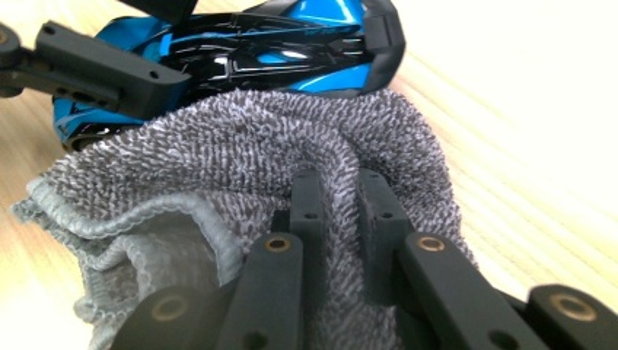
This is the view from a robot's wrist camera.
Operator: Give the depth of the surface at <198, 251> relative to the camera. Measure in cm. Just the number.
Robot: 8.3
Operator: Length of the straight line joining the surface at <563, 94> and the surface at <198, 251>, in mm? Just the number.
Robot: 159
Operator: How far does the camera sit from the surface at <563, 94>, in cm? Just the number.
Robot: 13.7
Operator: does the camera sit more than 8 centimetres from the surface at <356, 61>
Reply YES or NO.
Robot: YES.
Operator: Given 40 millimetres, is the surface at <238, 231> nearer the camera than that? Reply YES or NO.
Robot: NO.
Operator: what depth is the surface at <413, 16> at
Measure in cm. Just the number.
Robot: 16.3
